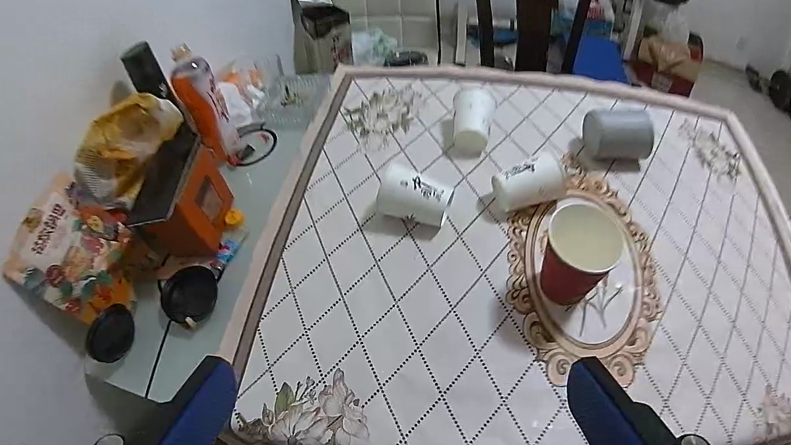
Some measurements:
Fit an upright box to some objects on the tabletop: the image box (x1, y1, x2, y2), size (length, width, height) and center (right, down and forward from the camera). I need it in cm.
- red paper cup: [539, 203, 624, 306], [8.0, 7.8, 10.6], [19.8, 4.7, 42.1] cm
- white paper cup: [491, 153, 564, 213], [9.1, 4.7, 6.5], [17.4, -4.4, 51.8] cm
- white paper cup: [376, 162, 454, 228], [8.8, 5.3, 6.7], [2.6, -2.5, 52.0] cm

